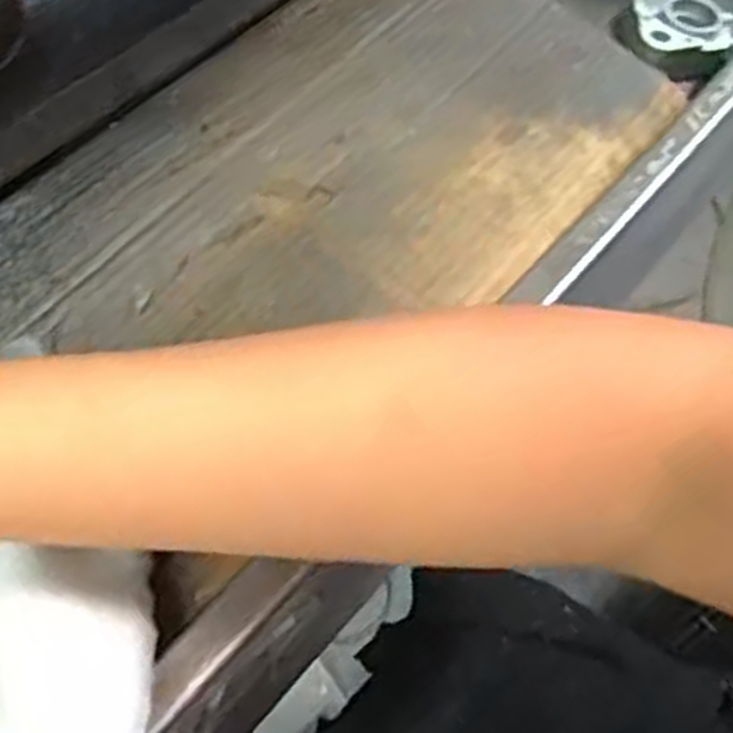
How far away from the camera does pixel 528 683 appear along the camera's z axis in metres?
0.638

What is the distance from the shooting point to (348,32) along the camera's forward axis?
474 mm

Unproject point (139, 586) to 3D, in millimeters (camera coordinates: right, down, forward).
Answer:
(-73, 69, 308)

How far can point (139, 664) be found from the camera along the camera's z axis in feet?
0.935

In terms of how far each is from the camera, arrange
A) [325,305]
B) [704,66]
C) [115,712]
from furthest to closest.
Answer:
[704,66] > [325,305] > [115,712]

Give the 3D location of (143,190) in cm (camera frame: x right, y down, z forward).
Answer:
(-9.9, -7.9, 41.7)

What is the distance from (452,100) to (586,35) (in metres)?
0.089

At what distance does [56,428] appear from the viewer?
0.243 meters

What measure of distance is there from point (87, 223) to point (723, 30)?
0.355 meters

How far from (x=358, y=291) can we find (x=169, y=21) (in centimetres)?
17.2

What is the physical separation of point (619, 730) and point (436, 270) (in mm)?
353

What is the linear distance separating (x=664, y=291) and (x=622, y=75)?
1.235 meters

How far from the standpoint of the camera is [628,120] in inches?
18.77

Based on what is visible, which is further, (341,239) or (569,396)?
(341,239)

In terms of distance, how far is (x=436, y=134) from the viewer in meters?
0.446

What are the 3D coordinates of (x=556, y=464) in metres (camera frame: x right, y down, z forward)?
(0.051, 0.026, 0.274)

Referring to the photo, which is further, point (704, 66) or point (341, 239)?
point (704, 66)

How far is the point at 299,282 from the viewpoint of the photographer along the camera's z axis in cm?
40.2

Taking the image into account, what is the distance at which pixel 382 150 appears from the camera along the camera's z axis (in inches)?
17.27

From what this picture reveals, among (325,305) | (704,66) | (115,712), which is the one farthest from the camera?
(704,66)

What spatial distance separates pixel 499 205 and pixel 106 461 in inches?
9.89

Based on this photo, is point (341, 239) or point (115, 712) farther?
point (341, 239)

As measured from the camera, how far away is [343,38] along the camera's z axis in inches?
18.56
